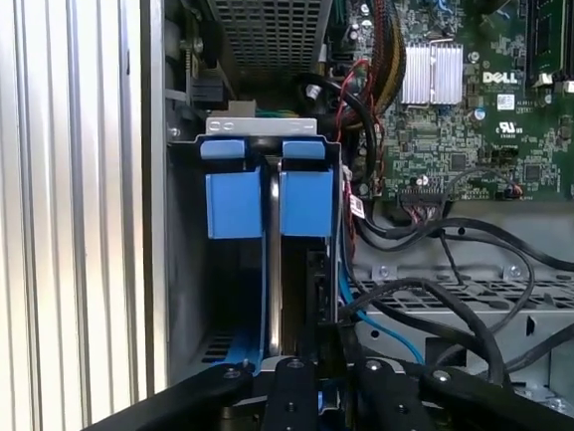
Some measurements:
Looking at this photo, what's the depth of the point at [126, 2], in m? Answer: The point at [126, 2] sits about 0.309 metres away.
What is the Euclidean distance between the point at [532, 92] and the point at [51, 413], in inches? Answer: I get 17.8 inches.
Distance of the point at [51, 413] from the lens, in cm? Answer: Depth: 31.4 centimetres.
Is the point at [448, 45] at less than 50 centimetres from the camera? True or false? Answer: true
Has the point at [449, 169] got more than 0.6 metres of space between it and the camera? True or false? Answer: false
